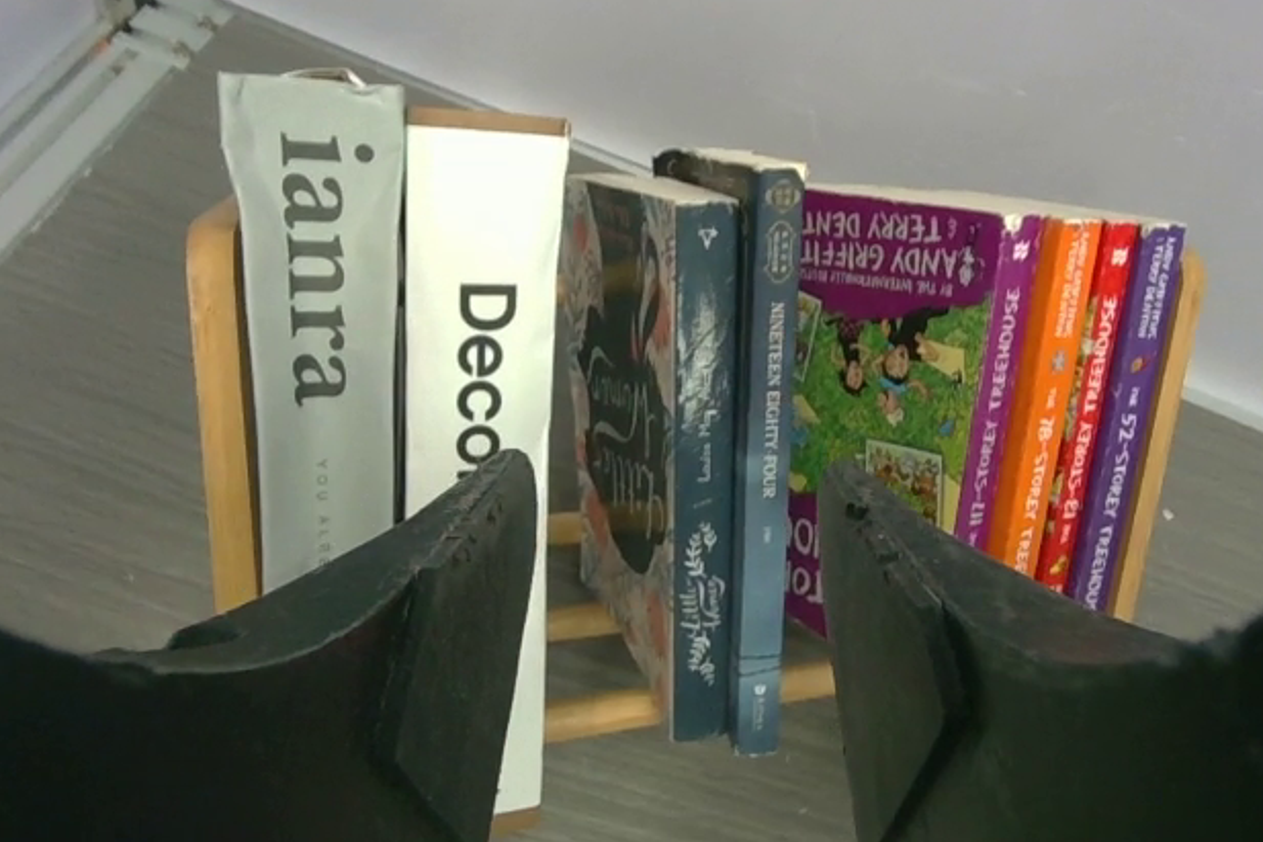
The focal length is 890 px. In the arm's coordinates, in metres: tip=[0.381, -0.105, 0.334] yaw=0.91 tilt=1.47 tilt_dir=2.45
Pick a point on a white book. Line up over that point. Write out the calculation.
White book: pixel (310, 125)
Where the gripper would land: (465, 778)
Offset right in the image ~ -0.081 m
Offset up in the image ~ 0.096 m
Image right, in the arm's axes = (cos(yaw), sin(yaw)) = (cos(0.91), sin(0.91)) = (0.614, 0.790)
Image up, in the arm's axes = (-sin(yaw), cos(yaw)) = (-0.790, 0.614)
Move = offset right * image right + offset up * image up = -0.081 * (0.614, 0.790) + 0.096 * (-0.790, 0.614) = (-0.126, -0.005) m
Goal = tip + move = (0.381, -0.105) + (-0.126, -0.005) = (0.255, -0.110) m
Distance to move = sqrt((-0.126)**2 + (-0.005)**2) = 0.126 m
Already lined up (within 0.02 m)? 0.126 >= 0.02, so no
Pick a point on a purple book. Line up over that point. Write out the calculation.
Purple book: pixel (1130, 392)
Where the gripper would land: (465, 778)
Offset right in the image ~ 0.219 m
Offset up in the image ~ 0.118 m
Image right, in the arm's axes = (cos(yaw), sin(yaw)) = (cos(0.91), sin(0.91)) = (0.614, 0.790)
Image up, in the arm's axes = (-sin(yaw), cos(yaw)) = (-0.790, 0.614)
Move = offset right * image right + offset up * image up = 0.219 * (0.614, 0.790) + 0.118 * (-0.790, 0.614) = (0.041, 0.245) m
Goal = tip + move = (0.381, -0.105) + (0.041, 0.245) = (0.422, 0.140) m
Distance to move = sqrt(0.041**2 + 0.245**2) = 0.248 m
Already lined up (within 0.02 m)? 0.248 >= 0.02, so no
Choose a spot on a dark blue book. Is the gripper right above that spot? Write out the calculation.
Dark blue book: pixel (647, 230)
Where the gripper would land: (465, 778)
Offset right in the image ~ 0.016 m
Offset up in the image ~ 0.136 m
Image right, in the arm's axes = (cos(yaw), sin(yaw)) = (cos(0.91), sin(0.91)) = (0.614, 0.790)
Image up, in the arm's axes = (-sin(yaw), cos(yaw)) = (-0.790, 0.614)
Move = offset right * image right + offset up * image up = 0.016 * (0.614, 0.790) + 0.136 * (-0.790, 0.614) = (-0.098, 0.096) m
Goal = tip + move = (0.381, -0.105) + (-0.098, 0.096) = (0.283, -0.009) m
Distance to move = sqrt((-0.098)**2 + 0.096**2) = 0.137 m
Lined up (within 0.02 m)? 0.137 >= 0.02, so no
